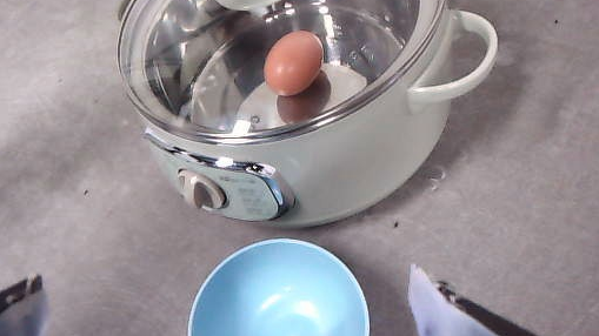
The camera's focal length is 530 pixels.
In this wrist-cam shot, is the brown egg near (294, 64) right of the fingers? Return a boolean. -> True
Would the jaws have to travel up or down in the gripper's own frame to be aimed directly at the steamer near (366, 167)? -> Down
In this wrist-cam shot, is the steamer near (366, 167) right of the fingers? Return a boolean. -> True
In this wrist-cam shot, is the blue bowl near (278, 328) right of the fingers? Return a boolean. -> True
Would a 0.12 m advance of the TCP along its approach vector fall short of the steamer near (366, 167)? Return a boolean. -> True
